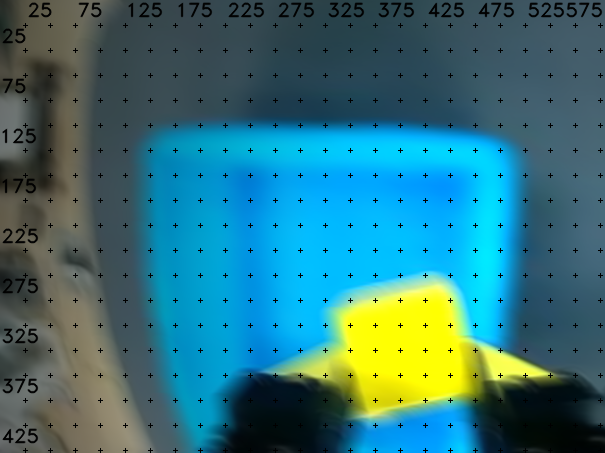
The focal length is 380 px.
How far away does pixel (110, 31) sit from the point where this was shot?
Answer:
Around 0.29 m
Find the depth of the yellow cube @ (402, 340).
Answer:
Around 0.10 m
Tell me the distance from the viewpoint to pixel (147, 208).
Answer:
Around 0.19 m
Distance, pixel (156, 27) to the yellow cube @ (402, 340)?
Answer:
Around 0.29 m
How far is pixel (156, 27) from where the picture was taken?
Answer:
Around 0.26 m
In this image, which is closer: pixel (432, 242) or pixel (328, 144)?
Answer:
Pixel (328, 144)
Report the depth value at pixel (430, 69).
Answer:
Around 0.18 m
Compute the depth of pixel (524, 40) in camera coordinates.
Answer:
Around 0.15 m
